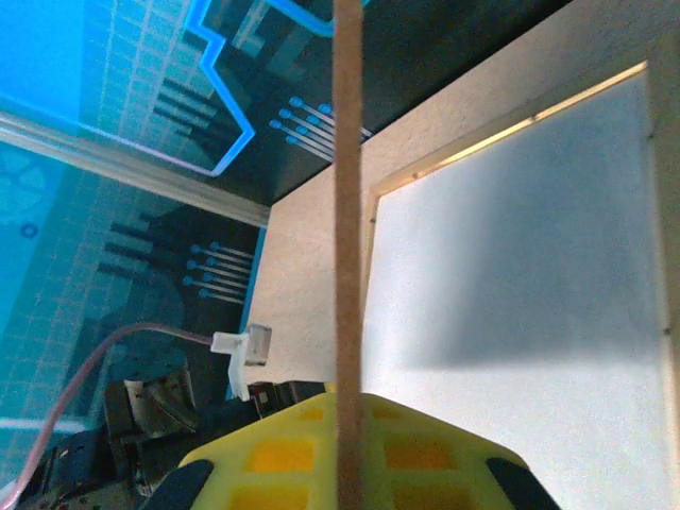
Input: Could you estimate how far point (x=318, y=172) is from the camera?
Output: about 786 millimetres
Input: camera to point (x=94, y=260) distance pls
Output: about 809 millimetres
Input: Depth reading at point (x=10, y=216)?
Output: about 750 millimetres
Input: Which has the larger distance to the camera, point (x=570, y=244) or point (x=253, y=131)?
Output: point (x=253, y=131)
